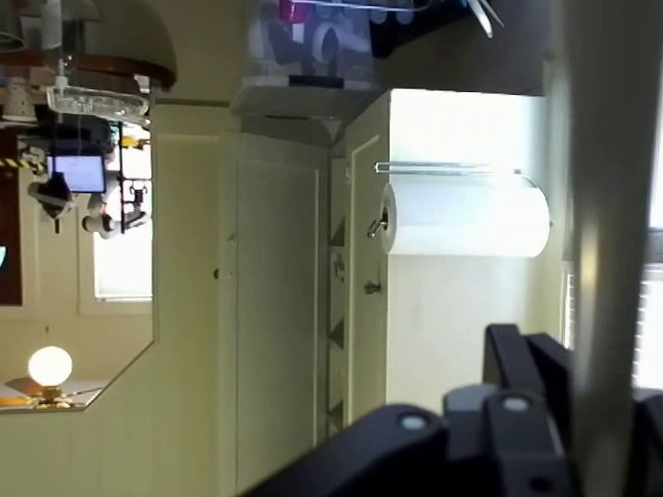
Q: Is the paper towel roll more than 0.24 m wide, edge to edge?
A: No.
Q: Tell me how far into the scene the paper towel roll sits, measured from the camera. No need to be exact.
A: 1.3 m.
